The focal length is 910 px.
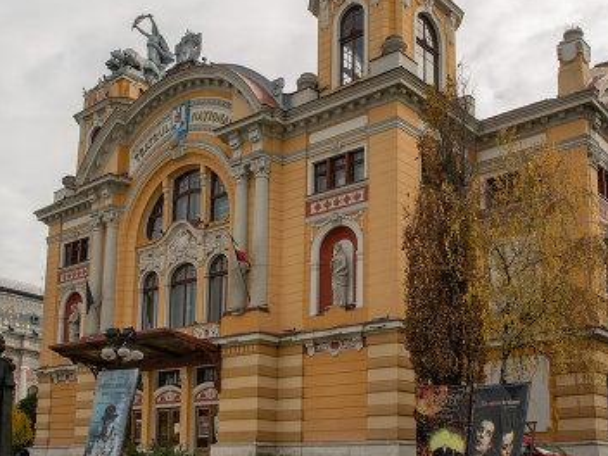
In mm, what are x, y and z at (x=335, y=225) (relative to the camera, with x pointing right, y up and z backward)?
(1071, 94, -30576)

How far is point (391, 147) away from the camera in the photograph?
29257 mm

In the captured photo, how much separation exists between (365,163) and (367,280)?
12.9 ft

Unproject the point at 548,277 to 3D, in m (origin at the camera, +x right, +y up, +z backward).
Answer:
(6.34, -1.27, -23.70)

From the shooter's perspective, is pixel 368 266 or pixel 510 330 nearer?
pixel 510 330

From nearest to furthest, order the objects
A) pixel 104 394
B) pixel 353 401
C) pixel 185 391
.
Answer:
pixel 104 394, pixel 353 401, pixel 185 391

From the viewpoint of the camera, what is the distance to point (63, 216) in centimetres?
4366

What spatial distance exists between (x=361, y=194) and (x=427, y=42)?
24.1 ft

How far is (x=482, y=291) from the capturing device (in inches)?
937

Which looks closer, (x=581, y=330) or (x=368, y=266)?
(x=581, y=330)

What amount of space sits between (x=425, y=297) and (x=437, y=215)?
225 centimetres

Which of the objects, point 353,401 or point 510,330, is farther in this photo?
point 353,401

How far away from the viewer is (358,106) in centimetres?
3053

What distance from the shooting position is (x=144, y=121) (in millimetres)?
38751

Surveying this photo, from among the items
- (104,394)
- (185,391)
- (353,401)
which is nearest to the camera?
(104,394)

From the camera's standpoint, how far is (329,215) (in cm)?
3081

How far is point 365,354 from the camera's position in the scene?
28.5m

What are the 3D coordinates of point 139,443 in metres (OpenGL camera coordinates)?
(-6.30, -8.20, -35.41)

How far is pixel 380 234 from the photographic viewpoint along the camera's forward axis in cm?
2889

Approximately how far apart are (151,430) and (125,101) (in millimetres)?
17358

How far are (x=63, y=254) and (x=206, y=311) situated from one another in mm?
12274

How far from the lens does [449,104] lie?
26143 mm

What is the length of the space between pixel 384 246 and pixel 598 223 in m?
6.95
